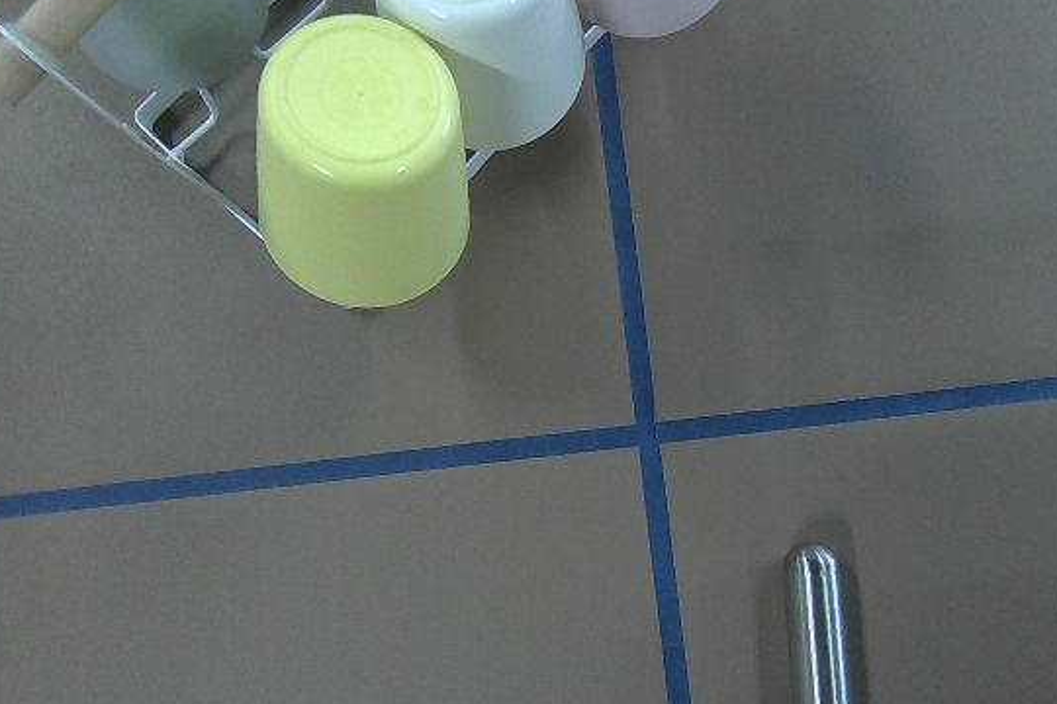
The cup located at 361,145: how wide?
around 2.4 in
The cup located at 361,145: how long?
around 3.8 in
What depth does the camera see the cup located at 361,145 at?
around 10.2 in
